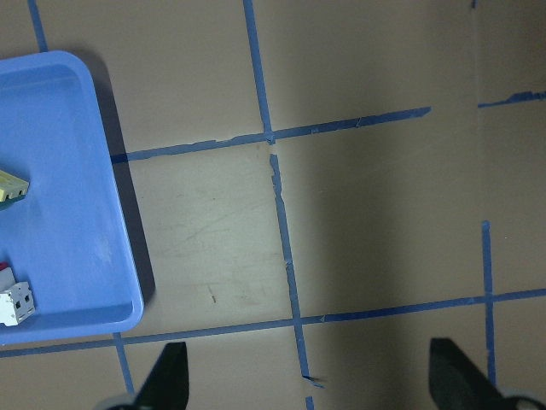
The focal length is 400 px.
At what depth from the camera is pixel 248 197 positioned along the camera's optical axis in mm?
476

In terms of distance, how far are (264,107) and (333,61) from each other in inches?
3.63

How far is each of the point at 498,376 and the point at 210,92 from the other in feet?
1.67

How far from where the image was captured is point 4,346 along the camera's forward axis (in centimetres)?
53.3

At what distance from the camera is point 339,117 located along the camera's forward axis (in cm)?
45.1

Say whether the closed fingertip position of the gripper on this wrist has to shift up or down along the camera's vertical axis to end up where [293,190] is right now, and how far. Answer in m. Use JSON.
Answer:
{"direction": "up", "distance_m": 0.077}

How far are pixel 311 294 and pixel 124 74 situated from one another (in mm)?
343

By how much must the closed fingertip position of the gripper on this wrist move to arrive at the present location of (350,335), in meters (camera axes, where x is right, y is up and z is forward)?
(0.084, -0.108, 0.349)

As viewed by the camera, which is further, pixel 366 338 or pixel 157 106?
pixel 366 338

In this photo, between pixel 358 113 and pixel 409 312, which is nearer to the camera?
pixel 358 113

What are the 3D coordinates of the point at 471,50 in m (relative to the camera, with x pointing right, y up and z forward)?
(0.213, 0.169, 0.429)

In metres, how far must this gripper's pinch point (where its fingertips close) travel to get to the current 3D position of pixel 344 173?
0.33

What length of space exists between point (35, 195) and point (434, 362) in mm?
499

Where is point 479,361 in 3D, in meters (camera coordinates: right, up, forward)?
(0.264, -0.200, 0.510)

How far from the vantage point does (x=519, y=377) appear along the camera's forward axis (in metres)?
0.51

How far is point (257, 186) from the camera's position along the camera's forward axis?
472mm

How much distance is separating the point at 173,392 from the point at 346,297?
396 mm

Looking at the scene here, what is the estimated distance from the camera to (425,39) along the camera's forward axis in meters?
0.43

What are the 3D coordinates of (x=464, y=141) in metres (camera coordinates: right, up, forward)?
(0.215, 0.074, 0.450)

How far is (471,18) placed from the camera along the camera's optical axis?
0.42 m

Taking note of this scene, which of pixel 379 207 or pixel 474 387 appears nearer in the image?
pixel 474 387

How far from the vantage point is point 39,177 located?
18.97 inches

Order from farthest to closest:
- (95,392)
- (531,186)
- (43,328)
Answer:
(95,392) → (43,328) → (531,186)

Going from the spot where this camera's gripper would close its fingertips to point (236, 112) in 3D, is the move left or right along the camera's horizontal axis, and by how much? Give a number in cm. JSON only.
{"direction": "left", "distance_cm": 5.7}

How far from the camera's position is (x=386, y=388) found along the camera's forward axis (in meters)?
0.52

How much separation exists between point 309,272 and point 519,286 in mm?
258

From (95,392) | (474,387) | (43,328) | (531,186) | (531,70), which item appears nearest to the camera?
(474,387)
